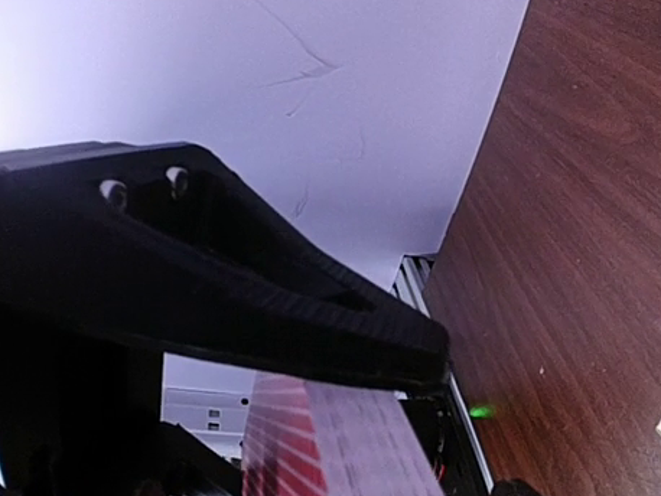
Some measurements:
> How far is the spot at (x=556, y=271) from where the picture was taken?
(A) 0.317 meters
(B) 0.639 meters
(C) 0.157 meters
(A)
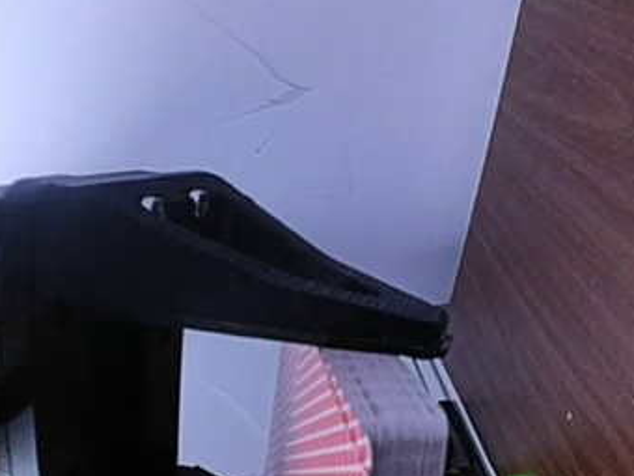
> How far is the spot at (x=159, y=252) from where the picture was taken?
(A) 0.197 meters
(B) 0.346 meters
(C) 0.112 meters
(C)
